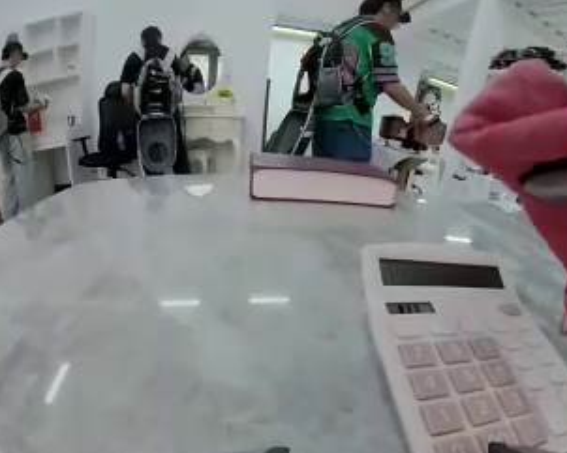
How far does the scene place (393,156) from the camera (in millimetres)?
1747

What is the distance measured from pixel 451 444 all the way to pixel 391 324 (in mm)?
69

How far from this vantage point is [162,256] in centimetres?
25.6

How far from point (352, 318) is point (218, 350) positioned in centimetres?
8.4

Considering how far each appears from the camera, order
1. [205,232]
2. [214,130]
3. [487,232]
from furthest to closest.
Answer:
[214,130], [487,232], [205,232]

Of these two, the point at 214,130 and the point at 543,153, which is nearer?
the point at 543,153

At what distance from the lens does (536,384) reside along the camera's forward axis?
0.088m

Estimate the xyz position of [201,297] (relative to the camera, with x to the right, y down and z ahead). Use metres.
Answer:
(-0.057, 0.046, 0.198)

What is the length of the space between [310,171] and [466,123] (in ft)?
0.932

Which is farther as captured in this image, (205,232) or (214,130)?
(214,130)

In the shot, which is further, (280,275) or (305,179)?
(305,179)

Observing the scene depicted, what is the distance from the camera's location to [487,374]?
0.098 metres

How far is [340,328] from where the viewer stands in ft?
0.542

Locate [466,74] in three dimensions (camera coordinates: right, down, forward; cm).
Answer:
(147.9, -149.3, 218.8)

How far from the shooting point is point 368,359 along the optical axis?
138 millimetres

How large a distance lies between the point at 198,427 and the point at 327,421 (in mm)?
57

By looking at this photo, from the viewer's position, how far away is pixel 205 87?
3358 mm

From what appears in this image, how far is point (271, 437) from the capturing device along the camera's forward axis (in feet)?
0.327

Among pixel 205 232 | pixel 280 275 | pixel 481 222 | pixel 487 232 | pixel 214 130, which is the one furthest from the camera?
pixel 214 130

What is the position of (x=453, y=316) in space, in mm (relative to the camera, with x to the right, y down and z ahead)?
(95, 48, 135)

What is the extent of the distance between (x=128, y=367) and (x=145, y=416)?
3.5 cm

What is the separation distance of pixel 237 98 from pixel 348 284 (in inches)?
127.11

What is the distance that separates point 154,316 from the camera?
0.589ft
